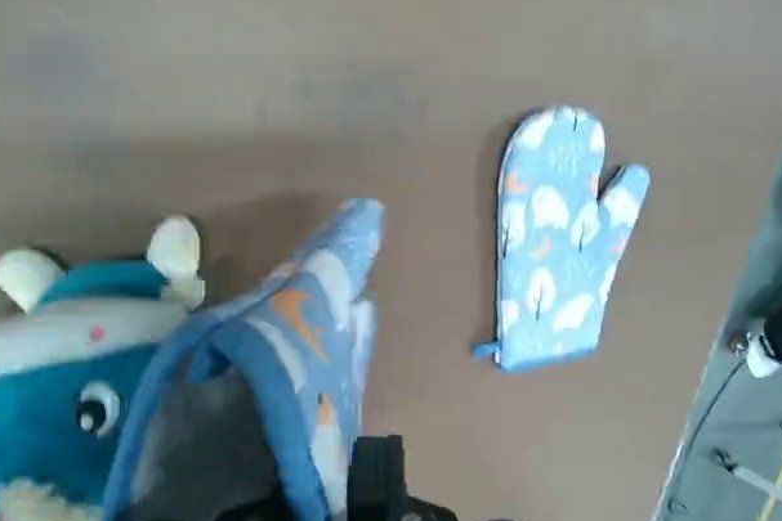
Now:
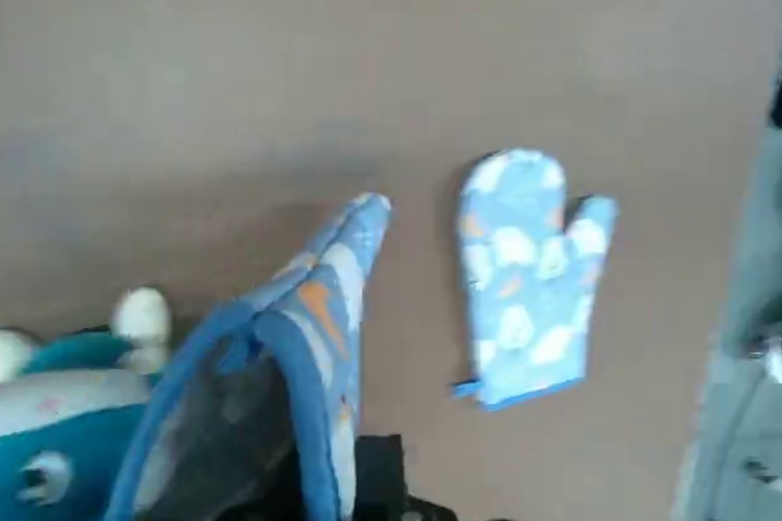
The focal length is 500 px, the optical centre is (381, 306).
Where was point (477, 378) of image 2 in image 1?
[497, 340]
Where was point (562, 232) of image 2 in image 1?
[596, 198]
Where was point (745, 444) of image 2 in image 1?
[713, 432]
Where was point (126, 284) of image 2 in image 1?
[158, 213]
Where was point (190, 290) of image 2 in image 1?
[222, 224]
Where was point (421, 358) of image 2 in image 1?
[445, 315]
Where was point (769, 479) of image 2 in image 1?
[731, 467]
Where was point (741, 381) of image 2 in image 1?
[720, 371]
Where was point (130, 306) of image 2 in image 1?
[163, 236]
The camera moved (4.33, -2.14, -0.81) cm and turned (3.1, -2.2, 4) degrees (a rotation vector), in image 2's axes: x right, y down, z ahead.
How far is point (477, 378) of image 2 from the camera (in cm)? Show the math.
In image 1: (497, 340)
Lens distortion: small
With the camera's turn undone = (497, 340) rotated by (-3.1, 2.2, -4) degrees = (521, 359)
Shift in x = 521 − 477 = 44 px
Pixels from centre = 521 − 381 = 140 px
Depth = (focal length × move right − pixels from centre × move ahead) ÷ shift = (500 × 4.33 − 140 × (-0.81)) ÷ 44 = (2165 − (-113.4)) ÷ 44 = 2278.4 ÷ 44 = 51.8 cm
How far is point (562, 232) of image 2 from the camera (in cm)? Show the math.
In image 1: (596, 198)
Lens distortion: small
With the camera's turn undone = (596, 198) rotated by (-3.1, 2.2, -4) degrees = (609, 209)
Shift in x = 609 − 562 = 47 px
Pixels from centre = 609 − 381 = 228 px
Depth = (focal length × move right − pixels from centre × move ahead) ÷ shift = (500 × 4.33 − 228 × (-0.81)) ÷ 47 = (2165 − (-184.68)) ÷ 47 = 2349.68 ÷ 47 = 50.0 cm
